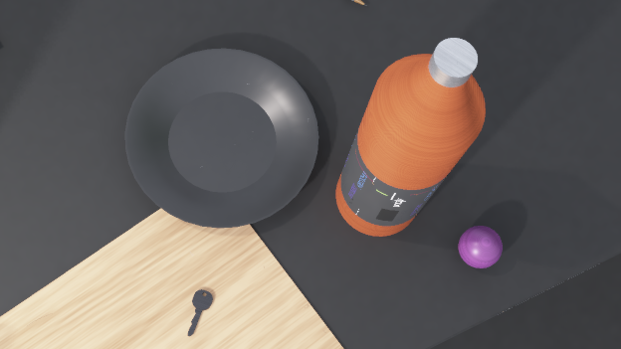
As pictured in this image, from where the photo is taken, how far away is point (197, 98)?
85.3cm

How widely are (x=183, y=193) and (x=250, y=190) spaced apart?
69 mm

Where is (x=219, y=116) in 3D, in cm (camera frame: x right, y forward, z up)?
(-9.7, 84.9, 6.2)

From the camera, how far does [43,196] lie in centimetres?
80.9

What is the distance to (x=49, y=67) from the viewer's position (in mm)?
857

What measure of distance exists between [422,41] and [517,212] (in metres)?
0.22

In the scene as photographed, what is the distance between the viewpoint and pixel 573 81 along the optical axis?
908mm

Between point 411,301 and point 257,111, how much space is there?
0.839 ft

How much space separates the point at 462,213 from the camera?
0.84m

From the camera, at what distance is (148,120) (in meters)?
0.83

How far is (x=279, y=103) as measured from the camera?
853 millimetres

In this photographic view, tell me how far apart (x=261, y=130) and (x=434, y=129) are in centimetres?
29.5

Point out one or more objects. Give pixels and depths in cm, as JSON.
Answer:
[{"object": "key", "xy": [199, 306], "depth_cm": 78.1}, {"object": "ball", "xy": [480, 247], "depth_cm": 79.1}]

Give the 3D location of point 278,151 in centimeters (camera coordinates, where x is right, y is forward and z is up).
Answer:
(-3.4, 84.1, 2.4)

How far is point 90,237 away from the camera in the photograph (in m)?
0.80
